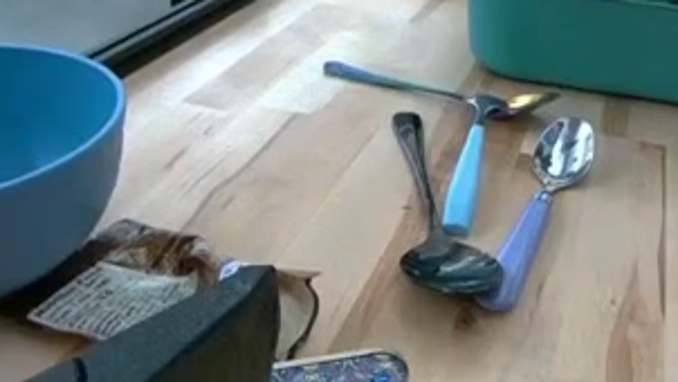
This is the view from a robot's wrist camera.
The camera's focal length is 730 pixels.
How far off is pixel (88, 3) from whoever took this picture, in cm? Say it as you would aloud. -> Three hundred forty-eight centimetres.
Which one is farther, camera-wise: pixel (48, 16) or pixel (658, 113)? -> Pixel (48, 16).
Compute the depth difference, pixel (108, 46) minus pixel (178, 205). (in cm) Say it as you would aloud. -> Fourteen centimetres.
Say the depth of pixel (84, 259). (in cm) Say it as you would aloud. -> Thirty-four centimetres.
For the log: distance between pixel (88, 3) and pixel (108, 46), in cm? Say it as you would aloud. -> Three hundred nineteen centimetres.
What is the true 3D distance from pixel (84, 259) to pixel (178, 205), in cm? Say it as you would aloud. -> Six centimetres.
